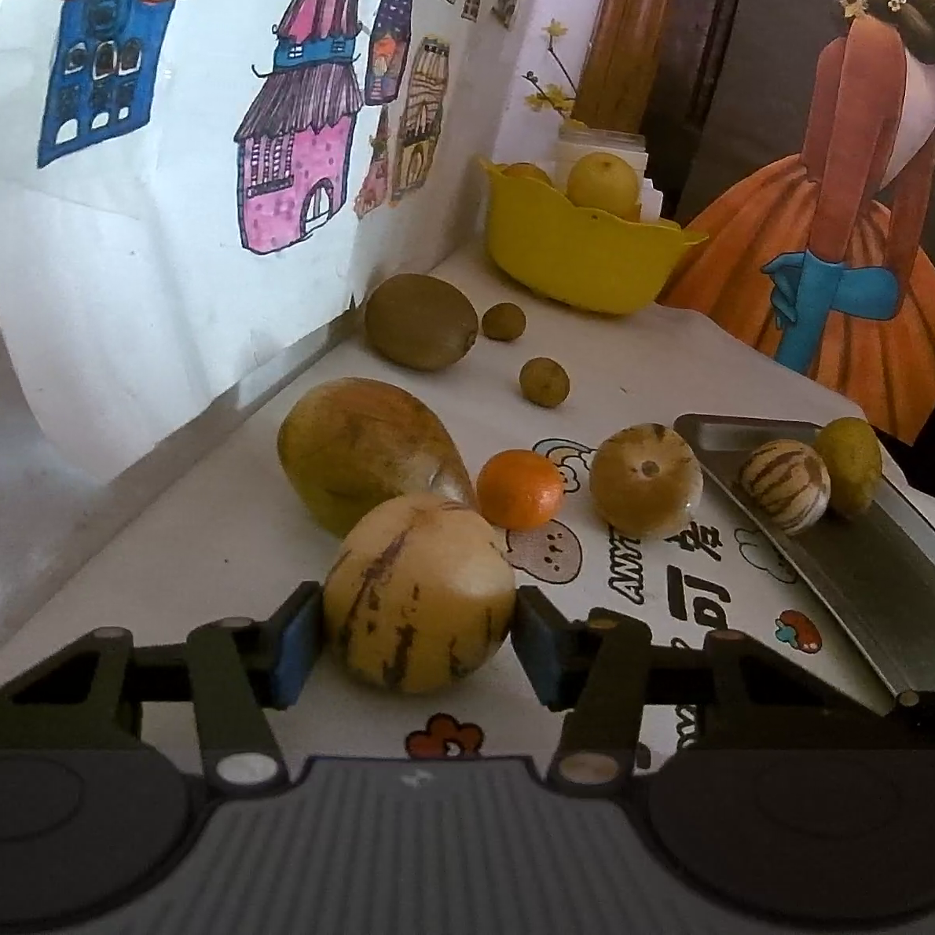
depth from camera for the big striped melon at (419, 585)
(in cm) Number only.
12.9
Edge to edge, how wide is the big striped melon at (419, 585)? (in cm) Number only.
4.5
